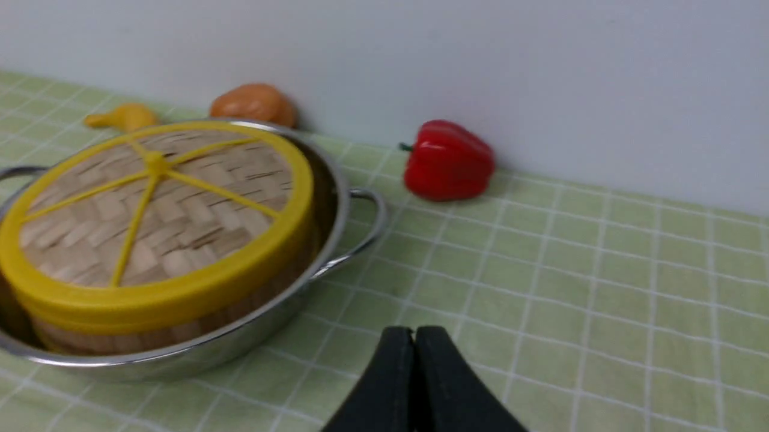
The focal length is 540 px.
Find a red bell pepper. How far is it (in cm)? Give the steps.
Location: (449, 165)
Endpoints: (406, 163), (493, 155)
Span in pixels = √((493 - 406)² + (163 - 155)²) = 87 px
Actual span ≈ 8.2 cm
Distance from the camera = focal length · actual span / span in pixels = 540 · 8.2 / 87 = 50.9 cm
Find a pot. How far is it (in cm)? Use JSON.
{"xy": [180, 360], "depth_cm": 33.9}
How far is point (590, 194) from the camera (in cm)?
53.3
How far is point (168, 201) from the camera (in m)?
0.377
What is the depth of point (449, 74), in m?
0.517
